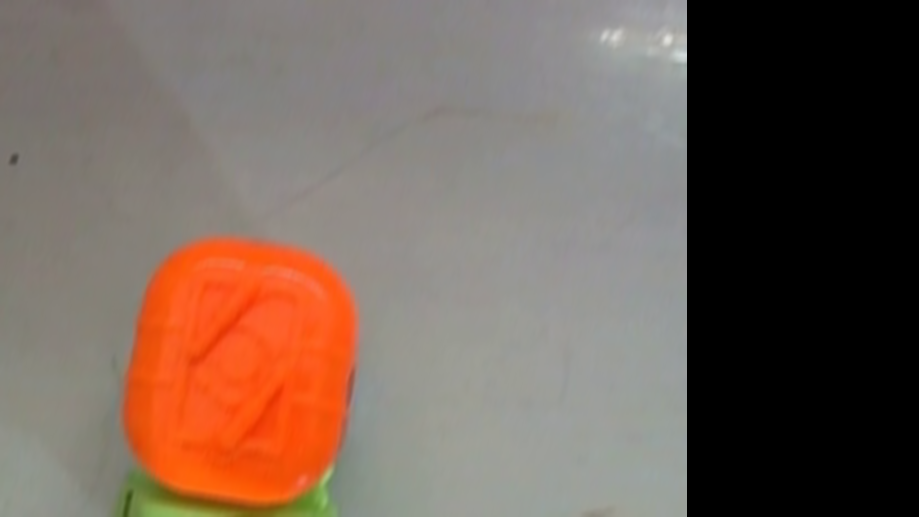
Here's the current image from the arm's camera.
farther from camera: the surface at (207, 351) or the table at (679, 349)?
the table at (679, 349)
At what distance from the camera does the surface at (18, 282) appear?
around 13.1 centimeters
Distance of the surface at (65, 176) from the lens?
around 13.5 centimeters
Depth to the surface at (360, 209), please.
around 13.6 centimeters
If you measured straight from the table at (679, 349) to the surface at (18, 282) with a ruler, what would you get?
around 10.1 centimeters
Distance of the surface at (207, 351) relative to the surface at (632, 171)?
around 7.9 centimeters
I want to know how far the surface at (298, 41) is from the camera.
around 14.2 centimeters
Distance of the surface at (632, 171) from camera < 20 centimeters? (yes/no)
yes
